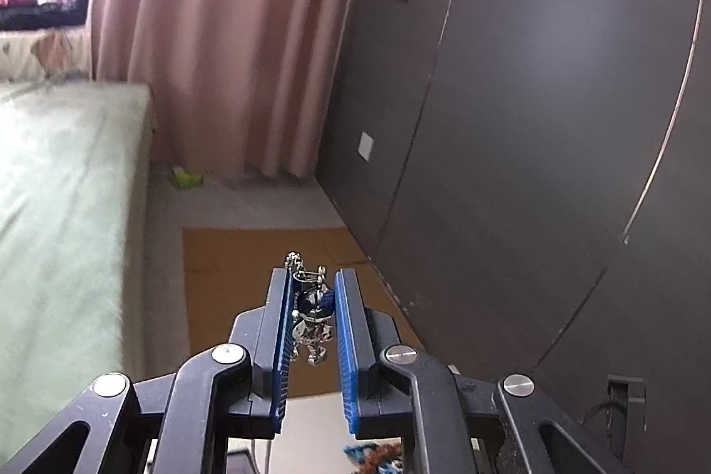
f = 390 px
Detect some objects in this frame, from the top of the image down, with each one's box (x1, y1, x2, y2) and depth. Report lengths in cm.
- green object: [170, 166, 203, 189]; 162.8 cm
- brown floor mat: [183, 228, 421, 397]; 123.9 cm

